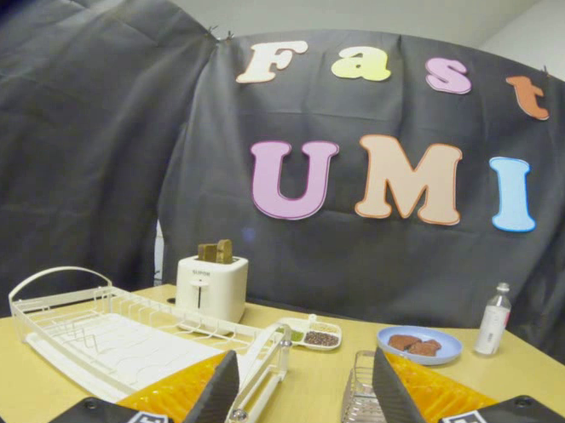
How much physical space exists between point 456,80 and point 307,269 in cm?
109.2

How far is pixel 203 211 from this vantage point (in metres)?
0.98

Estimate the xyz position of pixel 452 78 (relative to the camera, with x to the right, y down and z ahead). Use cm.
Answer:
(68.4, -69.2, 89.8)

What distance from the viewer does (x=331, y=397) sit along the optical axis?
31.0cm

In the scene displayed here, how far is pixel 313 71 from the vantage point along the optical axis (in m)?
1.01

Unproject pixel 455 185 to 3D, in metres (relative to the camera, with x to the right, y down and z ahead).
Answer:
(0.588, -0.126, 0.831)

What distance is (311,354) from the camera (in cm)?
46.9

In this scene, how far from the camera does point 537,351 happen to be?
1.289 feet

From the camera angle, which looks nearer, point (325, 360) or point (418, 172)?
point (325, 360)

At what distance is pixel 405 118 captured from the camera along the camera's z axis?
913 mm

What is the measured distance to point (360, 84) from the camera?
961 millimetres

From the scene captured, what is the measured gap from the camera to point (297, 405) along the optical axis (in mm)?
289

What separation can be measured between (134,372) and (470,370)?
61.0 centimetres

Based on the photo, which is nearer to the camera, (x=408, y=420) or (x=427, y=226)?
(x=408, y=420)

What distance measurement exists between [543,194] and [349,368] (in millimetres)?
1012

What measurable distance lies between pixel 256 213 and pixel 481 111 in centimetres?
100.2

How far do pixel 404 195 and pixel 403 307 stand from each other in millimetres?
431

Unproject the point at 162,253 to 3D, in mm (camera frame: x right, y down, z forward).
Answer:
(-473, 170, 1010)

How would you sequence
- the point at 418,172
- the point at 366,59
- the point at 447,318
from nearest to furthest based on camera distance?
the point at 447,318 → the point at 418,172 → the point at 366,59

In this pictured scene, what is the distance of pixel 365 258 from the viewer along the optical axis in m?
0.86

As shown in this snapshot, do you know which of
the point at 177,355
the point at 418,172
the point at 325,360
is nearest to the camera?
the point at 177,355

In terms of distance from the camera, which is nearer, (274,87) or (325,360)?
(325,360)

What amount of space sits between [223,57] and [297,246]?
1.04 m
